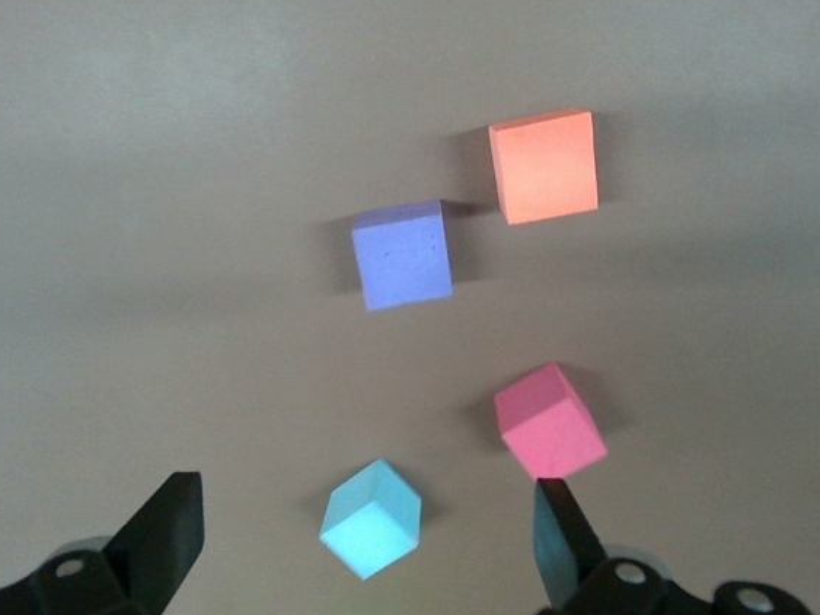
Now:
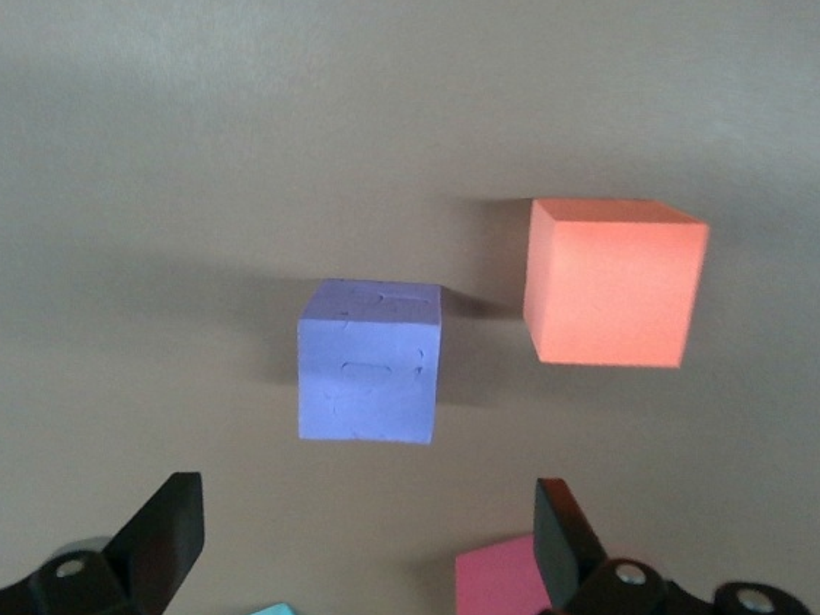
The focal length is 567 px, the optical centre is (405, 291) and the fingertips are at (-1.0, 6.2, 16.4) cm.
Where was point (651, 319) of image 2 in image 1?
[573, 180]
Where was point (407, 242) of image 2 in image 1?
[411, 175]
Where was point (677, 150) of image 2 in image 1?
[576, 71]
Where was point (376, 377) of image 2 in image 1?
[408, 258]
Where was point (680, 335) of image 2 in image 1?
[594, 187]
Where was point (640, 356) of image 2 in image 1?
[573, 206]
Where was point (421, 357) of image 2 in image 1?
[433, 239]
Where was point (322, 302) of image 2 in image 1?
[364, 221]
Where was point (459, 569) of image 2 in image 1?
[498, 405]
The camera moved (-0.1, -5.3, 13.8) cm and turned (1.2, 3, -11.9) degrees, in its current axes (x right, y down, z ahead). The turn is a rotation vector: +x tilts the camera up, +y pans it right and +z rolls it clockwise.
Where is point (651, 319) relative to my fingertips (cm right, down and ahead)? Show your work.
Match in image 1: (573, 180)
Lens distortion: small
Corrected for the turn = (573, 180) rotated by (-1.2, -3, 11.9) degrees = (558, 227)
Disparity in x = 558 - 651 = -93 px
Pixels from centre = 558 - 405 = 153 px
Depth = (focal length * move right - pixels from centre * move ahead) / disparity = (567 * (-0.1) - 153 * 13.8) / (-93) = (-56.7 - 2111.4) / (-93) = -2168.1 / (-93) = 23.3 cm
Right of the camera = (x - centre x) * depth / focal length = (651 - 405) * 23.3 / 567 = 10.1 cm
Down from the camera = (y - centre y) * depth / focal length = (319 - 291) * 23.3 / 567 = 1.2 cm
From the fingertips = (right, down, depth) - fingertips = (10.1, 1.2, 23.3) - (-1.0, 6.2, 16.4) = (11.1, -5.0, 6.9) cm
Is that point where the fingertips would close? no
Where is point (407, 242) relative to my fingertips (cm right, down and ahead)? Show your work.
Match in image 1: (411, 175)
Lens distortion: small
Corrected for the turn = (411, 175) rotated by (-1.2, -3, 11.9) degrees = (404, 188)
Disparity in y = 188 - 242 = -54 px
Pixels from centre = 188 - 291 = -103 px
Depth = (focal length * move down - pixels from centre * move ahead) / disparity = (567 * (-5.3) - (-103) * 13.8) / (-54) = (-3005.1 - (-1421.4)) / (-54) = -1583.7 / (-54) = 29.3 cm
Right of the camera = (x - centre x) * depth / focal length = (407 - 405) * 29.3 / 567 = 0.1 cm
Down from the camera = (y - centre y) * depth / focal length = (242 - 291) * 29.3 / 567 = -2.5 cm
From the fingertips = (right, down, depth) - fingertips = (0.1, -2.5, 29.3) - (-1.0, 6.2, 16.4) = (1.1, -8.7, 12.9) cm
Is that point where the fingertips would close? no
